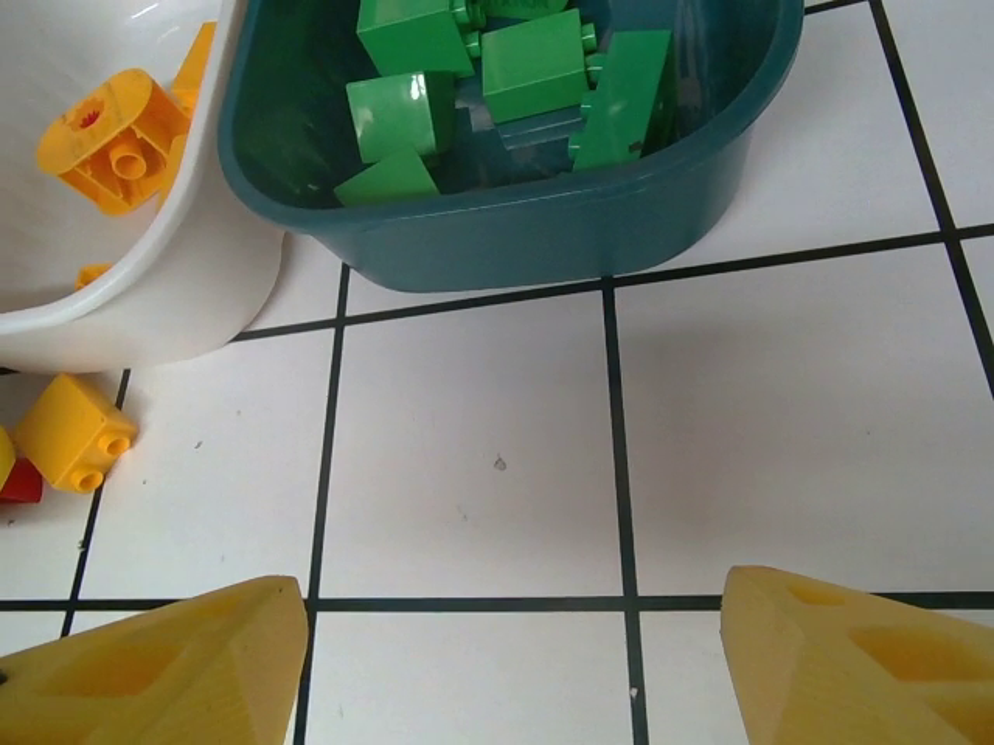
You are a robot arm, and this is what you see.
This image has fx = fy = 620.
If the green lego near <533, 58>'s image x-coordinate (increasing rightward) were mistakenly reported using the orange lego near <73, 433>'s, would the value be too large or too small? too small
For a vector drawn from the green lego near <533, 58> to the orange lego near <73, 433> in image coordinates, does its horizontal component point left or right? left
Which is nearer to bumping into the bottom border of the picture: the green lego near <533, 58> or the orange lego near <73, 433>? the orange lego
